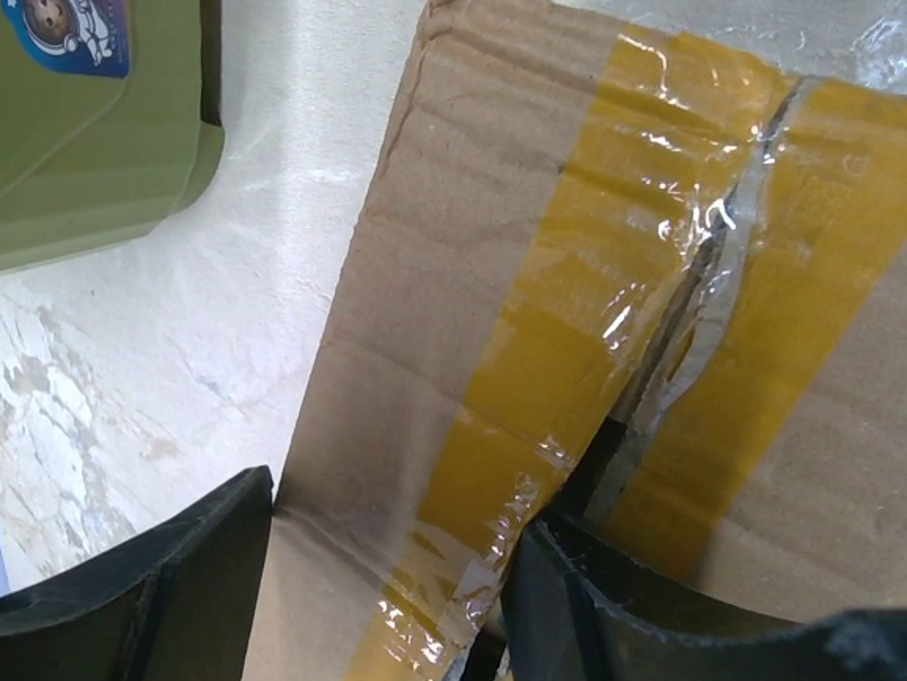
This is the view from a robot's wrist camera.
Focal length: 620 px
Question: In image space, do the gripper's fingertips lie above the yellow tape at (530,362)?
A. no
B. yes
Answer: A. no

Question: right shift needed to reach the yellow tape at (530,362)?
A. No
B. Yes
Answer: B. Yes

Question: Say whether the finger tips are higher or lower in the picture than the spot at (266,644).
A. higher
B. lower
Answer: A. higher

